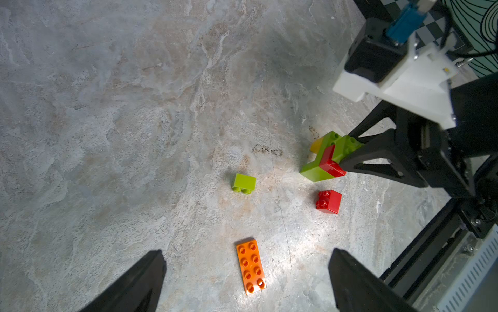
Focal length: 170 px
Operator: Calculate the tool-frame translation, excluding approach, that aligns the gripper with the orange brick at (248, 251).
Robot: To center the orange brick at (248, 251) on the tool axis, the gripper moves 0.003 m right and 0.145 m down.
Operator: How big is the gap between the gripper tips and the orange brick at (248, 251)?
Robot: The fingertips are 0.183 m from the orange brick at (248, 251).
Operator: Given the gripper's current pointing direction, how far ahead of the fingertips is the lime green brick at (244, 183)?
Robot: 0.154 m.
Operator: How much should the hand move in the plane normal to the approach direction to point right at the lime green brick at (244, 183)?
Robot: The sideways and vertical offset from the gripper's axis to the lime green brick at (244, 183) is 0.002 m left and 0.060 m down.
